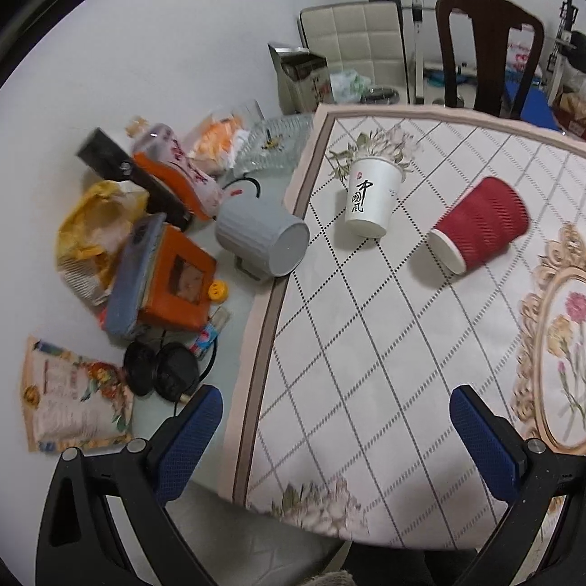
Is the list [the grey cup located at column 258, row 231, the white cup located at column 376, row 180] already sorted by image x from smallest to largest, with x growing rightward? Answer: yes
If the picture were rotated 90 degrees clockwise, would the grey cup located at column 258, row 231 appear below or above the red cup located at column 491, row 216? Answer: above
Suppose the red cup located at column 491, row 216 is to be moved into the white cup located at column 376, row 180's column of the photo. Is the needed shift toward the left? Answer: yes
